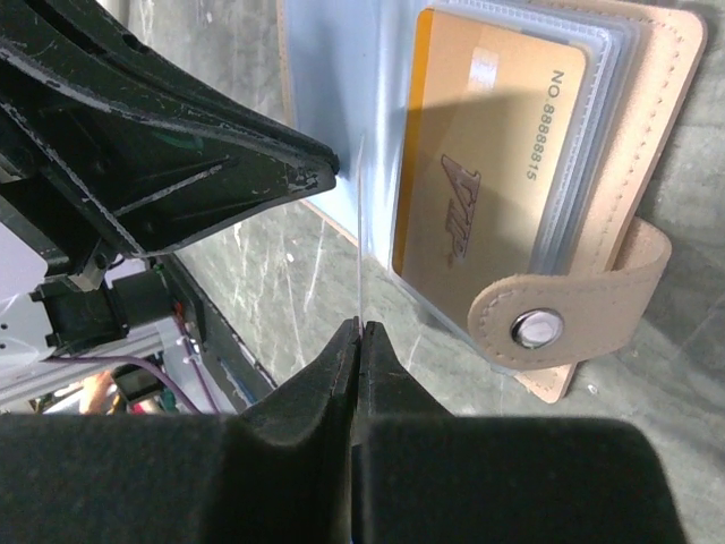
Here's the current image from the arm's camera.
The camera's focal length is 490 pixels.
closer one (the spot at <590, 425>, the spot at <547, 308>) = spot at <590, 425>
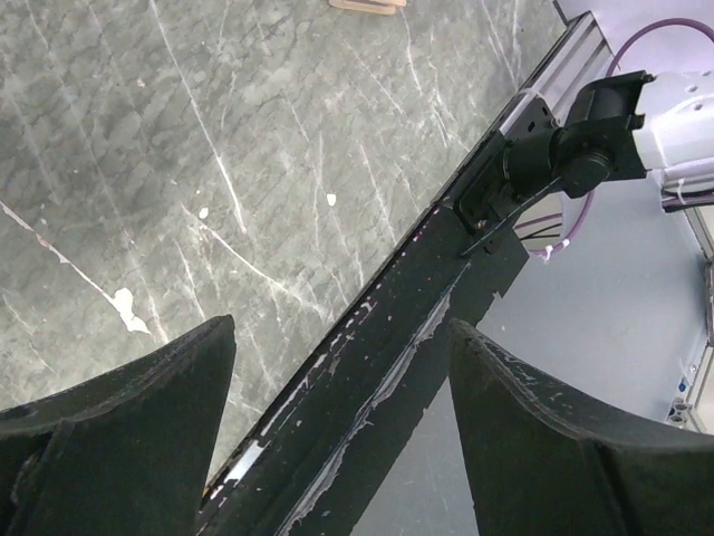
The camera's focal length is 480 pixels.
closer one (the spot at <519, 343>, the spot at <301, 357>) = spot at <301, 357>
